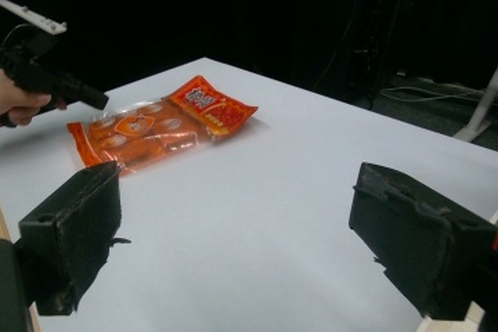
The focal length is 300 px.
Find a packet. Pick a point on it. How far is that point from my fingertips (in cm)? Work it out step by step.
Where the fingertips would meet: pixel (229, 183), depth ≈ 11.2 cm
Packet: pixel (151, 129), depth ≈ 43.6 cm
Ahead = object depth − fingertip depth = 43.6 − 11.2 = 32.4 cm
Right of the fingertips ≈ -8.7 cm
Down from the fingertips ≈ -5.9 cm
Distance = √(ahead² + right² + down²) = √(32.4² + (-8.7)² + (-5.9)²) = 34.1 cm
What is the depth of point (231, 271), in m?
0.27
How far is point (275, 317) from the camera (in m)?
0.23
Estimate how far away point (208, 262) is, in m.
0.28
